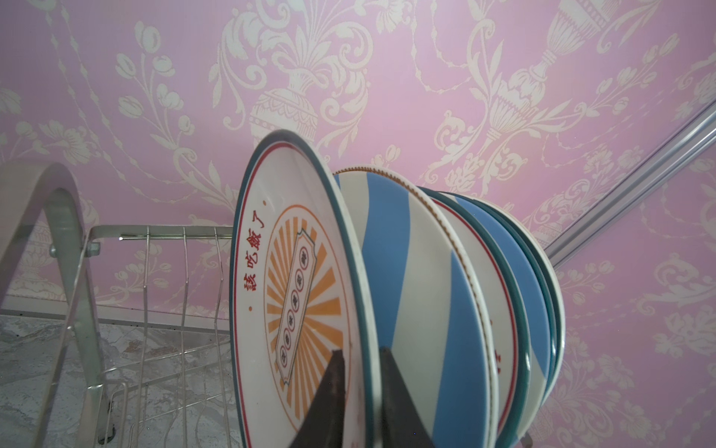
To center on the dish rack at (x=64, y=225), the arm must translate left.
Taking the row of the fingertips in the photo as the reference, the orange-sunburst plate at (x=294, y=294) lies above it.
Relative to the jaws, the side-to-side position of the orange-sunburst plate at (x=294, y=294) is 0.04 m to the left.
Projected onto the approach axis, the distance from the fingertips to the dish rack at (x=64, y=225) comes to 0.07 m.
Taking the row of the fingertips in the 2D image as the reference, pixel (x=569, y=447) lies below it.
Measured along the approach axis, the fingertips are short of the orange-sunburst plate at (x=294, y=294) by 0.06 m.
